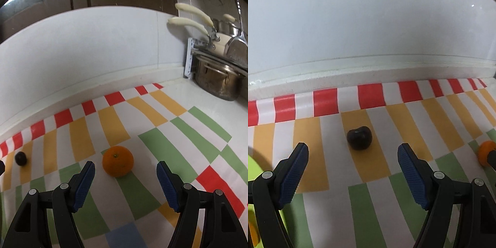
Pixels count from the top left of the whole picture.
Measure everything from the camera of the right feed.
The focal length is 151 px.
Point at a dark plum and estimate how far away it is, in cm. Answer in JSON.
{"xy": [360, 137], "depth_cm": 17.2}
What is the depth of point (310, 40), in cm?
18.9
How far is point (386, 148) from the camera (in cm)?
18.5
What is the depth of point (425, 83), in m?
0.271
